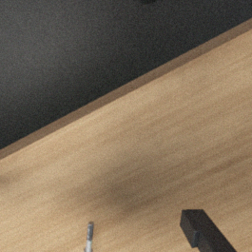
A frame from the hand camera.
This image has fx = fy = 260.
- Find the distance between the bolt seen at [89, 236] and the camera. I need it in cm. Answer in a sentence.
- The bolt seen at [89, 236] sits about 16.8cm away.
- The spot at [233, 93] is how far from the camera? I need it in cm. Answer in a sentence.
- The spot at [233, 93] sits about 16.6cm away.
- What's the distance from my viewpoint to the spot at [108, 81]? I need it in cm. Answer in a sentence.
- The camera is 109.2cm from the spot at [108, 81].
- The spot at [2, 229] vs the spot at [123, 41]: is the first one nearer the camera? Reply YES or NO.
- YES
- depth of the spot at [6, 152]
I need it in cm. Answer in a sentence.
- The depth is 15.8cm.
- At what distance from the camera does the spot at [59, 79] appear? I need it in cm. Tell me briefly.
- 104.5cm or so.
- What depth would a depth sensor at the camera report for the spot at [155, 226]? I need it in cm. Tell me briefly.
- Maybe 18.2cm.
